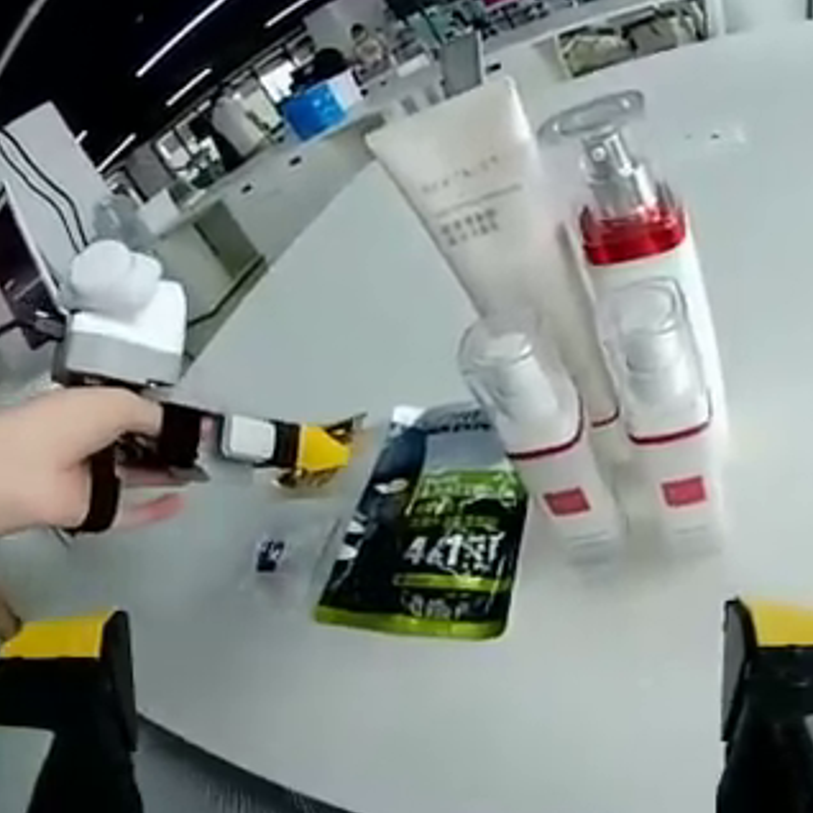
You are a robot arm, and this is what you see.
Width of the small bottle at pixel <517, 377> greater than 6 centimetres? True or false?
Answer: false
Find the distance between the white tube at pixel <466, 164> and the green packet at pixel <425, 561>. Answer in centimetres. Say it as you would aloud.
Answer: nineteen centimetres
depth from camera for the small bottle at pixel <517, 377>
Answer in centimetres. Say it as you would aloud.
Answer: sixteen centimetres
